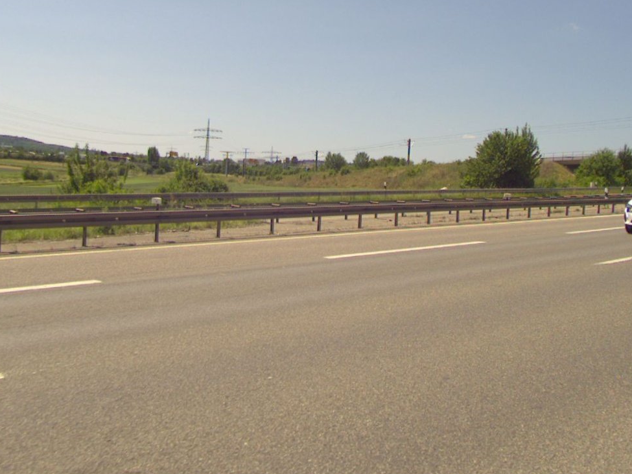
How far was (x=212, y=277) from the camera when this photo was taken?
10271mm

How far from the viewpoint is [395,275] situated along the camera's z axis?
10669 millimetres

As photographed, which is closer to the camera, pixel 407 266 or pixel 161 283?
pixel 161 283

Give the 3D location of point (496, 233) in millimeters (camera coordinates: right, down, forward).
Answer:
(5315, -118, 19769)

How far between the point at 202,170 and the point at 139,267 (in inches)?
1100

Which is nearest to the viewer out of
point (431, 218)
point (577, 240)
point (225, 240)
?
point (225, 240)

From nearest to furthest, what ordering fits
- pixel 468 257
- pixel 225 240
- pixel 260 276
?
pixel 260 276, pixel 468 257, pixel 225 240

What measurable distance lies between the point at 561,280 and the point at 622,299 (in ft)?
5.36

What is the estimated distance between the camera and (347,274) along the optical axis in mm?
10649

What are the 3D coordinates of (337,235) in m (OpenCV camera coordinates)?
(0.56, -0.04, 18.29)

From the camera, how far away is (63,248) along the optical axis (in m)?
14.2

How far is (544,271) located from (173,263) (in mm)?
6497

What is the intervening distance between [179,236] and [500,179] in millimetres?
56604

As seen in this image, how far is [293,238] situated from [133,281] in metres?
8.15

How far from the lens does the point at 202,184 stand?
126ft

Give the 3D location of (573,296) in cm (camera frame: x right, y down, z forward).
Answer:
(339, 74, 901)

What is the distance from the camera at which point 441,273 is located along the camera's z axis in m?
11.1

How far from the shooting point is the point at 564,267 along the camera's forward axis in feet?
39.7

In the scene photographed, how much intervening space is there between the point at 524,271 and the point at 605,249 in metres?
5.31

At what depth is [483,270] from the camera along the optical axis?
1146 cm

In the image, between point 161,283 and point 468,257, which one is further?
point 468,257

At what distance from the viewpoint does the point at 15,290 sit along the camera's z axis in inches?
332

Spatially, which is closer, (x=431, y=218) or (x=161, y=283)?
(x=161, y=283)
